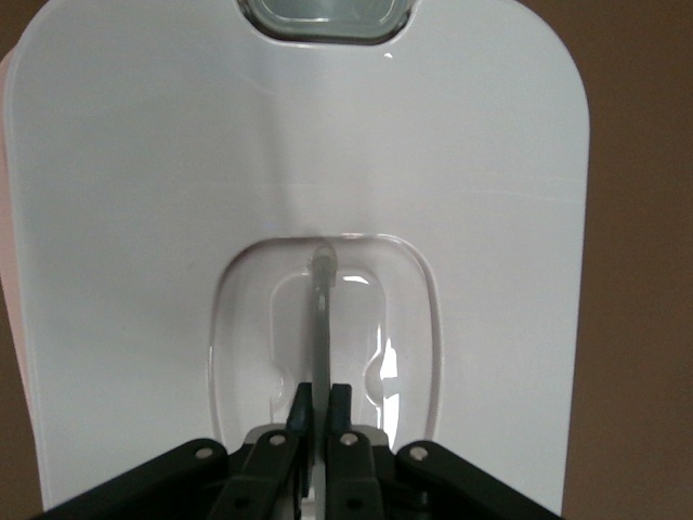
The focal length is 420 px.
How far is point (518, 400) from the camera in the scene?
0.679ft

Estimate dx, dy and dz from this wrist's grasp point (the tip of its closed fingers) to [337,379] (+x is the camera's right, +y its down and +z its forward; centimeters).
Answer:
(0.4, -0.9, 3.1)

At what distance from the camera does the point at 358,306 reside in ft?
0.62

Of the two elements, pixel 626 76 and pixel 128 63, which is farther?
pixel 626 76

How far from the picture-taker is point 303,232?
0.598ft

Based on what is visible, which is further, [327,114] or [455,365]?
[455,365]

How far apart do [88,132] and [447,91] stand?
146mm

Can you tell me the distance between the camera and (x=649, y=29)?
34.5 centimetres

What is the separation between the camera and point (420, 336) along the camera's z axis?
196mm

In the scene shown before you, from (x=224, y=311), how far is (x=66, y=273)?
6.5 cm

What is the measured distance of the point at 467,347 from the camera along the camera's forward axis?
19.9 centimetres

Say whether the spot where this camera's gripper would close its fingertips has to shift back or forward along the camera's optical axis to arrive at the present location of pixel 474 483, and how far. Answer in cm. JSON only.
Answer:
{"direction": "back", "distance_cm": 6.6}

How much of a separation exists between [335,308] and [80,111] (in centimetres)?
12.8

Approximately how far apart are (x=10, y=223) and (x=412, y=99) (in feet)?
0.56

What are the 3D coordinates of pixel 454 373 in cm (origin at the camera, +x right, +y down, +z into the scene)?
(5.0, 5.2, 20.1)

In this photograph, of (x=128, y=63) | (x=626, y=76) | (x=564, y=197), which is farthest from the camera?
(x=626, y=76)

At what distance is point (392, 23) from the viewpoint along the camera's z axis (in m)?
0.17

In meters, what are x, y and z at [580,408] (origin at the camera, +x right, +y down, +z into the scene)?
(0.208, 0.130, 0.374)

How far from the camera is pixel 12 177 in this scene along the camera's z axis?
0.16 m

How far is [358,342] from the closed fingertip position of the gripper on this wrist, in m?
0.04

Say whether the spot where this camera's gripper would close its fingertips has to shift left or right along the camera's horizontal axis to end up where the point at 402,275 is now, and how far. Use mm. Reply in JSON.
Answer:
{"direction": "right", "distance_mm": 34}

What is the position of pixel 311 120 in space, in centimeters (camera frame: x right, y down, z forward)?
(-1.6, -6.0, 17.3)

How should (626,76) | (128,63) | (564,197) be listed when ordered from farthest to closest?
1. (626,76)
2. (564,197)
3. (128,63)

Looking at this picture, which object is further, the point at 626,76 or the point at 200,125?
the point at 626,76

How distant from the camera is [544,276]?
19.8 cm

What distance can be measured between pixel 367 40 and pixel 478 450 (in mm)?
196

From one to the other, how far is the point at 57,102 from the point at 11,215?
48mm
